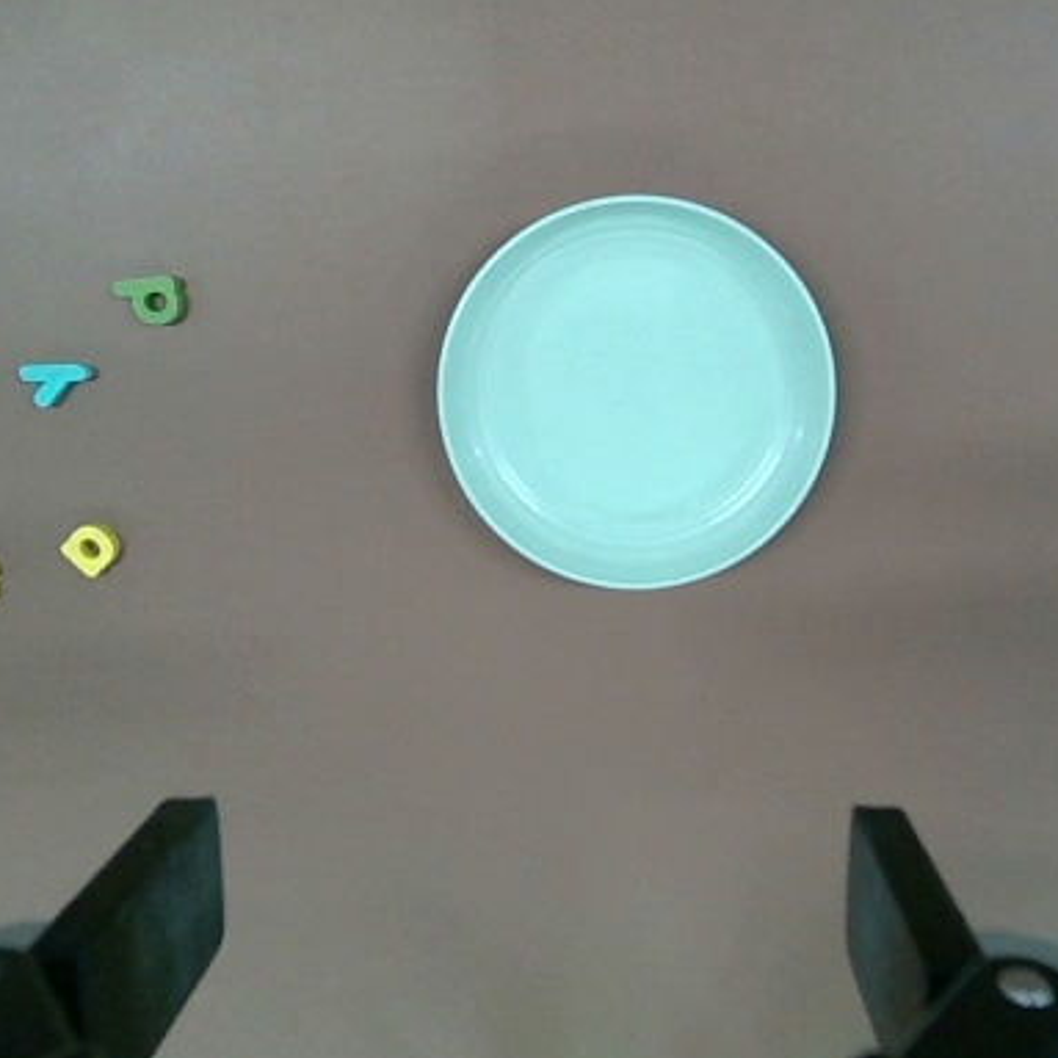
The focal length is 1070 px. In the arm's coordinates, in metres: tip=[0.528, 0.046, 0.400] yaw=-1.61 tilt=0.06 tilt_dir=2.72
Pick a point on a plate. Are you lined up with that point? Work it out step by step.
Plate: pixel (636, 379)
Going straight down, the gripper lands at: (602, 426)
Error right in the image ≈ 0.018 m
Error up in the image ≈ 0.025 m
Image right, in the arm's axes = (cos(yaw), sin(yaw)) = (cos(-1.61), sin(-1.61)) = (-0.039, -0.999)
Image up, in the arm's axes = (-sin(yaw), cos(yaw)) = (0.999, -0.039)
Move = error right * image right + error up * image up = 0.018 * (-0.039, -0.999) + 0.025 * (0.999, -0.039) = (0.024, -0.019) m
New position = tip + move = (0.528, 0.046) + (0.024, -0.019) = (0.552, 0.027) m
Length of the move = sqrt(0.024^2 + (-0.019)^2) = 0.031 m
Lined up (within 0.02 m)? 0.031 >= 0.02, so no
